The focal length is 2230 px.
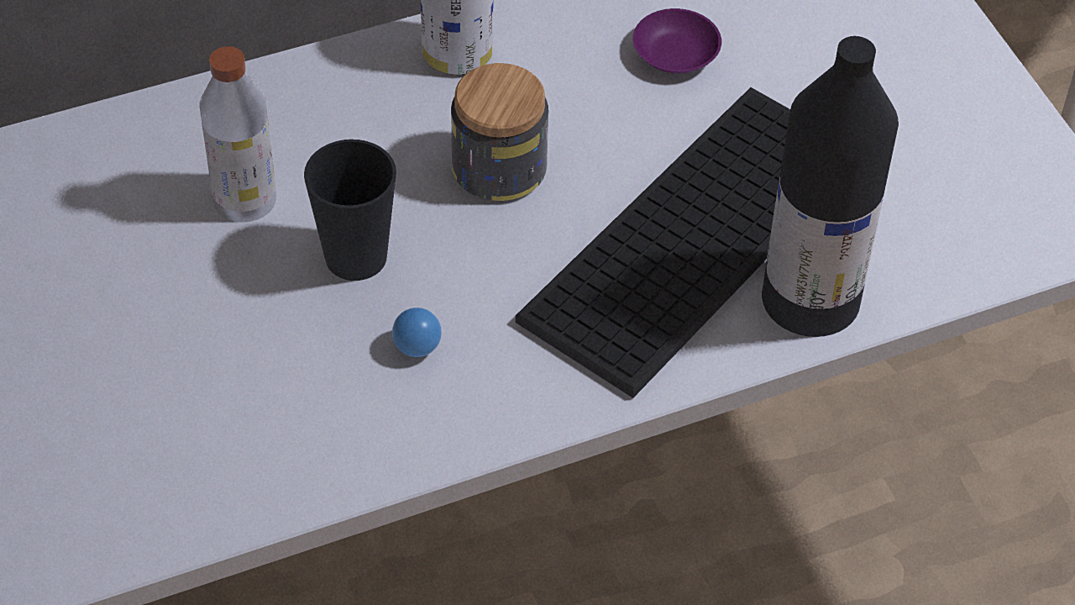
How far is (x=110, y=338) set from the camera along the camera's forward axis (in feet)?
6.361

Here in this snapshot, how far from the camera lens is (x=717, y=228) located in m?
2.007

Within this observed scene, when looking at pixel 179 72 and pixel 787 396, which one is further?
pixel 787 396

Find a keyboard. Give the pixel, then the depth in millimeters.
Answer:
(669,252), 1993 millimeters

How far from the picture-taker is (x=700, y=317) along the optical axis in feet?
6.389

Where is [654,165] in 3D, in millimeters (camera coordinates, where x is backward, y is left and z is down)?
(-2076, -109, -127)

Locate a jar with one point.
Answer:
(499, 132)

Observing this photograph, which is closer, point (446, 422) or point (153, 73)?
point (446, 422)

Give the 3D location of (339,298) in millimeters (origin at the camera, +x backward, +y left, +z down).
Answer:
(-1971, 175, -3)

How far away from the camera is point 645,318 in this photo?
194.2cm

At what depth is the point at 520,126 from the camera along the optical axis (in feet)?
6.467

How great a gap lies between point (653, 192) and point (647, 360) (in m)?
0.191

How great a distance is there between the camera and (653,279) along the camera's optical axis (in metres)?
1.969

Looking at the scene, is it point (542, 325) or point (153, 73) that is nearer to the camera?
point (542, 325)

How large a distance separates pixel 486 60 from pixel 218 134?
1.054 ft

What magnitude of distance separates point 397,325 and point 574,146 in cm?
28.9

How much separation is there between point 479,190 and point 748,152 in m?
0.254

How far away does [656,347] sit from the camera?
1.923 meters

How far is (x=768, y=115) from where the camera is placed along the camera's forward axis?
2095 millimetres
